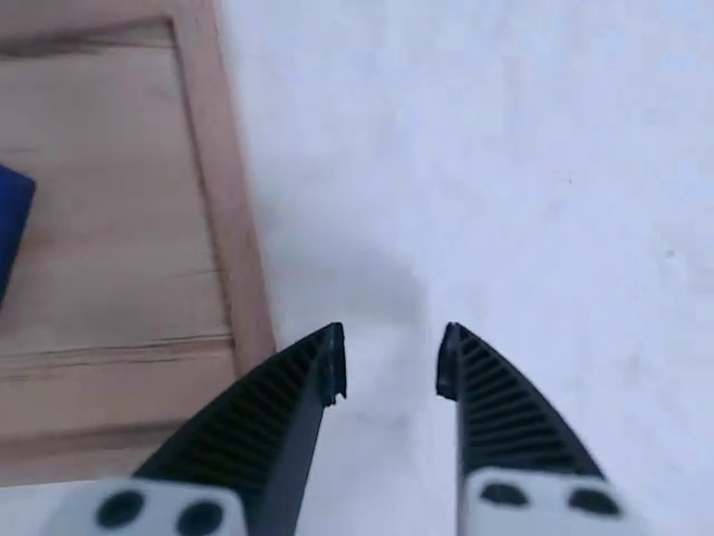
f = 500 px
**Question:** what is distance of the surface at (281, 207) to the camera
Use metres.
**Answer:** From the lens, the surface at (281, 207) is about 0.126 m away.

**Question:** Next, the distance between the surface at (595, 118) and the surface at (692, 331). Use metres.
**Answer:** The Euclidean distance from the surface at (595, 118) to the surface at (692, 331) measures 0.063 m.

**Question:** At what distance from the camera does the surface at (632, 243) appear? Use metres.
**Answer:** Relative to the camera, the surface at (632, 243) sits at a depth of 0.129 m.

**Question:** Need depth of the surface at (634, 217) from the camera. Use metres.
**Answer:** The surface at (634, 217) has a depth from the camera of 0.127 m.

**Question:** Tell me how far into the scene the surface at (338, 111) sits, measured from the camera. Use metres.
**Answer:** In camera coordinates, the surface at (338, 111) has a depth of 0.120 m.

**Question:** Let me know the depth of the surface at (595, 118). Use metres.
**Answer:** From the look of it, the surface at (595, 118) is 0.120 m from the camera.

